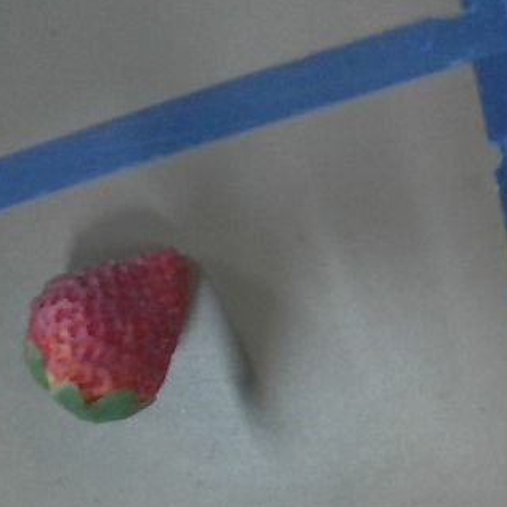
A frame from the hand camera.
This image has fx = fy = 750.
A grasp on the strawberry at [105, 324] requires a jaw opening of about 31 mm.
